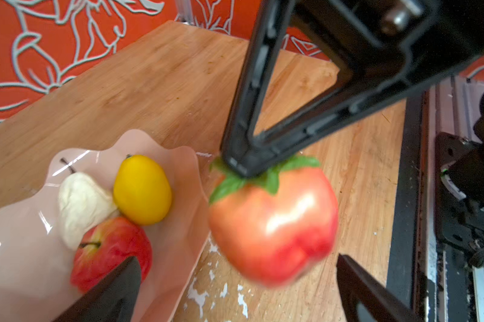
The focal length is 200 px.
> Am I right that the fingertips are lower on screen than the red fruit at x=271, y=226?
Yes.
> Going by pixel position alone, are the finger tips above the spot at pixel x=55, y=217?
No.
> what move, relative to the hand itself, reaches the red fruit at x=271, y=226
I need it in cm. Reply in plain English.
1.4 centimeters right, 2.9 centimeters up and 0.5 centimeters back, gripper frame.
